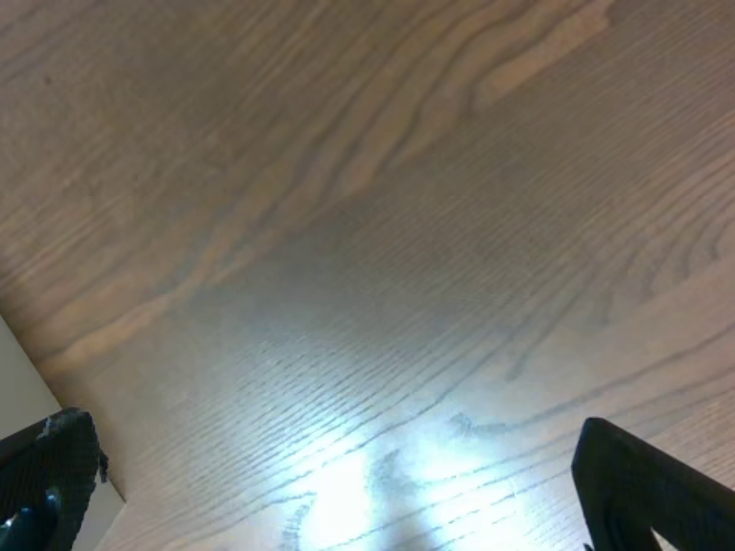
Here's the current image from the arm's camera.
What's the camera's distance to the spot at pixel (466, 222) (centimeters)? roughly 35.3 centimeters
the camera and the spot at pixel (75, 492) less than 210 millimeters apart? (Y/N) Y
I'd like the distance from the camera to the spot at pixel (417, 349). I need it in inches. roughly 14.5 inches
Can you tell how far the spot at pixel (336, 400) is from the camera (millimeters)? roughly 372 millimeters
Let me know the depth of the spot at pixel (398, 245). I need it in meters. roughly 0.353 meters
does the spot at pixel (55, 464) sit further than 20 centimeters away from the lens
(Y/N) N
